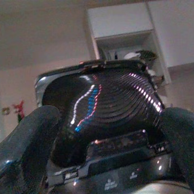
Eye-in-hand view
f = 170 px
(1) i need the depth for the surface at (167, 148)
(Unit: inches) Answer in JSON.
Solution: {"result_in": 22.5}
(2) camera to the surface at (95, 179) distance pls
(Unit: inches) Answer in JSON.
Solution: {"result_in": 21.0}
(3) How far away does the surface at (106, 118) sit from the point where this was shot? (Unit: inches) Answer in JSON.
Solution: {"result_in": 22.6}
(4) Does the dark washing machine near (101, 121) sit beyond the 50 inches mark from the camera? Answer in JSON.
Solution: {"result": false}
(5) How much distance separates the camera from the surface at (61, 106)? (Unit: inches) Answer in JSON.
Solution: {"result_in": 23.0}
